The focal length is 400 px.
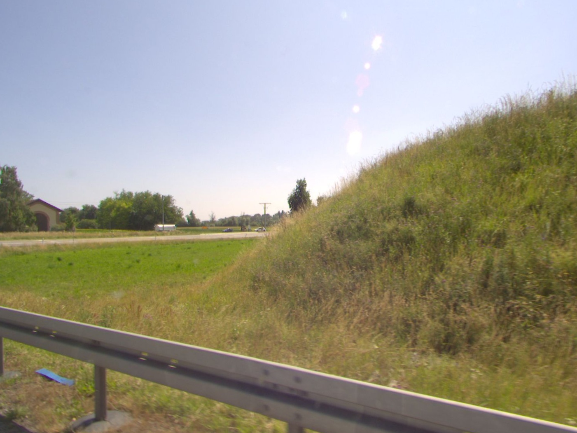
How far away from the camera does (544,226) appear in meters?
7.62

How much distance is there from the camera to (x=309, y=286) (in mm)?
10449

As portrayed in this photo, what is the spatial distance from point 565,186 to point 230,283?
1050 cm

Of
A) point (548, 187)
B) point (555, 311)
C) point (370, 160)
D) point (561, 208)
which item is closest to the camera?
point (555, 311)

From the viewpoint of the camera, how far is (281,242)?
15222 mm

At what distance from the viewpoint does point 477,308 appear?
618 centimetres

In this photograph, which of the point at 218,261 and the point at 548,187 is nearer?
the point at 548,187

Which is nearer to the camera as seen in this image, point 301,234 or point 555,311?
point 555,311

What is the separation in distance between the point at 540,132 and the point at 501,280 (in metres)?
5.75

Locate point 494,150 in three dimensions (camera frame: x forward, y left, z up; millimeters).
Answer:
(11079, -5829, 1811)

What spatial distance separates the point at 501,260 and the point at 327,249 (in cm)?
567

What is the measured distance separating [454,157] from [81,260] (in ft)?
130

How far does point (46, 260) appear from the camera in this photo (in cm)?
4336

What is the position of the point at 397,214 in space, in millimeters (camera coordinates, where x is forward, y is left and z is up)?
(10744, -2971, 38)

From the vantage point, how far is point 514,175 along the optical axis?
30.8ft

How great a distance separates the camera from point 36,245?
55283 mm

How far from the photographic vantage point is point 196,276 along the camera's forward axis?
1205 inches

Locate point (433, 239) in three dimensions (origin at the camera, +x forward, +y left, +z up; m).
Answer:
(9.08, -3.36, -0.50)

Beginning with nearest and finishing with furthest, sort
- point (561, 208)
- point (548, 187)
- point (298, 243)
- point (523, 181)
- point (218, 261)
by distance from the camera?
point (561, 208)
point (548, 187)
point (523, 181)
point (298, 243)
point (218, 261)

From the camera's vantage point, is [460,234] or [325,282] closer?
[460,234]

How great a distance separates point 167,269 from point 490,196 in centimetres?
2947

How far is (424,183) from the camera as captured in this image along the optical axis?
39.0 ft

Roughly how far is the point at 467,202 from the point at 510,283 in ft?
11.1
